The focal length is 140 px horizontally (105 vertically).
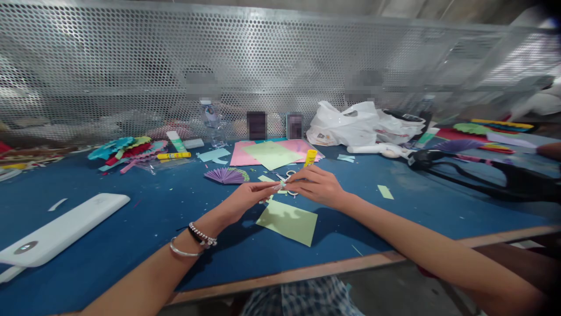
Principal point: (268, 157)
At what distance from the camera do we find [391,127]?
531mm

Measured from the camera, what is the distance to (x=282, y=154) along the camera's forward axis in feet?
1.69

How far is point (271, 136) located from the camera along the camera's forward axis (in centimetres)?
67.5

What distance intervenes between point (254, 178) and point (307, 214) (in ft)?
0.59

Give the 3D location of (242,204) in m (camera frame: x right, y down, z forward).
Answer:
(-0.043, 0.101, 0.224)

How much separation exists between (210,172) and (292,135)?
1.306 feet

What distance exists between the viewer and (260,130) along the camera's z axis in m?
0.62

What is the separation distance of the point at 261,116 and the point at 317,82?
73.1 cm

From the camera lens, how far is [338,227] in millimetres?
263

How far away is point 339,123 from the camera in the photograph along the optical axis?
472 millimetres

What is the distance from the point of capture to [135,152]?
0.49 m

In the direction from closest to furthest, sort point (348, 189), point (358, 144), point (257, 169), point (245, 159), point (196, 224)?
point (196, 224)
point (348, 189)
point (257, 169)
point (245, 159)
point (358, 144)

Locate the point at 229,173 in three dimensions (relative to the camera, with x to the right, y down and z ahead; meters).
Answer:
(-0.115, 0.061, 0.397)

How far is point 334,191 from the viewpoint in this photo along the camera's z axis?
22.1cm

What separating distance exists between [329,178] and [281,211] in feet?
0.47

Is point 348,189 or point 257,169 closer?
point 348,189

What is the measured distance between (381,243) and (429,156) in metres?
0.41

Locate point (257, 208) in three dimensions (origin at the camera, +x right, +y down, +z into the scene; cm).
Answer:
(-2.4, 14.8, 30.3)

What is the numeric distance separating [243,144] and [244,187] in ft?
1.24

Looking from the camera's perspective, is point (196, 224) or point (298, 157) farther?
point (298, 157)

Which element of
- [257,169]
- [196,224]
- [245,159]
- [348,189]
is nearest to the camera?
[196,224]

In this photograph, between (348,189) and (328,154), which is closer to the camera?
(348,189)

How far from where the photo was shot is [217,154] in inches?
20.45
